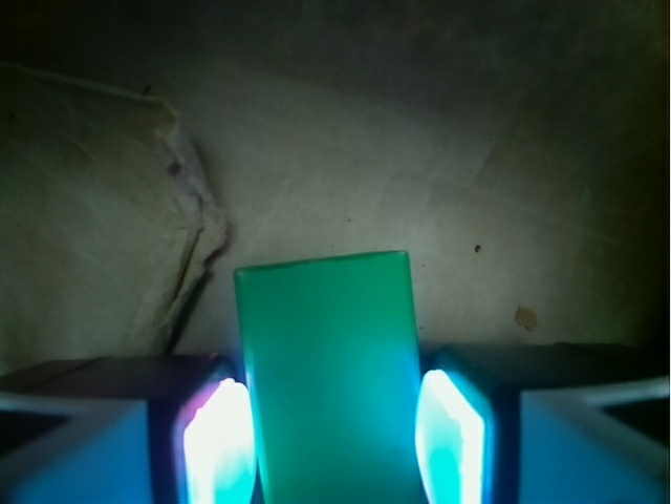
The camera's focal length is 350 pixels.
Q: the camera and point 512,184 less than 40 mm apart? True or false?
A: False.
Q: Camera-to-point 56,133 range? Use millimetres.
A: Approx. 62 mm.
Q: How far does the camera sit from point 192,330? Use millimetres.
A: Approx. 67 mm.
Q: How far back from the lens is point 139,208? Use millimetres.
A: Approx. 64 mm.
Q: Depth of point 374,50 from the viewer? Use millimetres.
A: Approx. 64 mm.
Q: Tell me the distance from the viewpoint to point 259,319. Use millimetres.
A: Approx. 62 mm.
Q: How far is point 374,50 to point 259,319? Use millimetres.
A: Approx. 54 mm.
